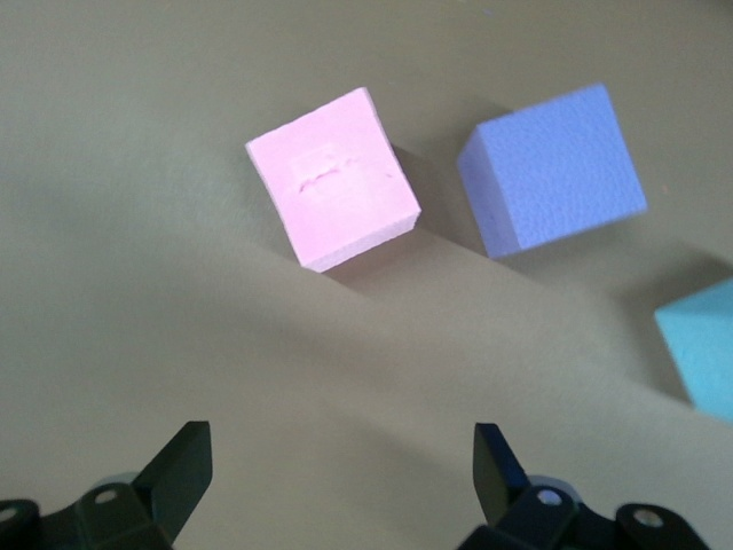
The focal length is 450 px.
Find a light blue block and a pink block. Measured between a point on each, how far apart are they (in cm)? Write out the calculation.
Light blue block: at (548, 174), depth ~ 19.7 cm
Pink block: at (329, 169), depth ~ 20.1 cm
Gap in the image plane ~ 9.8 cm
Depth gap = 20.1 - 19.7 = 0.4 cm
Distance = sqrt(gap in the image plane**2 + depth gap**2) = sqrt(9.8**2 + 0.4**2) = 9.8 cm
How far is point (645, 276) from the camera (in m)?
0.253
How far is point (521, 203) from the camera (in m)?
0.197
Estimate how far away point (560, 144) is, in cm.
19.7
